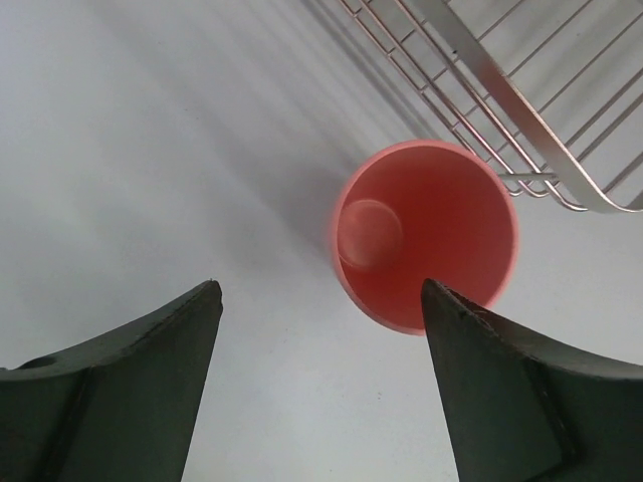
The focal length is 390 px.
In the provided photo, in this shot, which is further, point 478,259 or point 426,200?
point 426,200

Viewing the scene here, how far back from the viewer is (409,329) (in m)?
0.153

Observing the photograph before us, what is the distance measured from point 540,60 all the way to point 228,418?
321 millimetres

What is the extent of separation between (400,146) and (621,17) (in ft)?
0.818

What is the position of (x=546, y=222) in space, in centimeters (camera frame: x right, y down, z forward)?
(15.6, -1.5, 27.6)

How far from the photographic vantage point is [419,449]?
0.268 m

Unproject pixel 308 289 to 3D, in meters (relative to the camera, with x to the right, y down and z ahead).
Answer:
(-0.010, 0.029, 0.255)

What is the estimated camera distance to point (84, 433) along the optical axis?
6.7cm

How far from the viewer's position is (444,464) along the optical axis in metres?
0.270

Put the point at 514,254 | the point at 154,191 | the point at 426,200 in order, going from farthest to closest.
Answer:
1. the point at 154,191
2. the point at 426,200
3. the point at 514,254

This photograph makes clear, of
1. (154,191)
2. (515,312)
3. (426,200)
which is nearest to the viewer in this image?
(426,200)

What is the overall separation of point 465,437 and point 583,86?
0.277 m

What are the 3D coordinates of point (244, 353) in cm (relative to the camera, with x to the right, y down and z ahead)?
(-5.1, 7.0, 25.0)

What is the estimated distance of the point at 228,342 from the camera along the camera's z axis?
24.9 centimetres

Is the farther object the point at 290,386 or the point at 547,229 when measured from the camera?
the point at 547,229

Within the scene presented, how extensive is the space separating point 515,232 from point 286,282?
0.142 metres

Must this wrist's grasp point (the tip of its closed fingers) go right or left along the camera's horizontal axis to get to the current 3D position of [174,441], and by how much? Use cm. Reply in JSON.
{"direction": "left", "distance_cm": 3.9}

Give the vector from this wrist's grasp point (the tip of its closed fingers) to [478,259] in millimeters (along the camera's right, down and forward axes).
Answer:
(70, -11, 23)

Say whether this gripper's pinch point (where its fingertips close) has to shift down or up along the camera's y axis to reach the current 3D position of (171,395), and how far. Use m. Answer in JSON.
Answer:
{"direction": "down", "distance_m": 0.022}

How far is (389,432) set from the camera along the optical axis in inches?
10.41

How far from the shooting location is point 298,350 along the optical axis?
255 millimetres

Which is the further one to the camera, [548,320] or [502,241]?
[548,320]

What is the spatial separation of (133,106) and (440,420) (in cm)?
28.6

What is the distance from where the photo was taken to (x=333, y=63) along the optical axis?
0.829 ft

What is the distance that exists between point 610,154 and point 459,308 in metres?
0.252

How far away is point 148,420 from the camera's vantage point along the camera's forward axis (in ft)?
0.297

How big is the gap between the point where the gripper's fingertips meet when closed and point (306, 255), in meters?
0.106
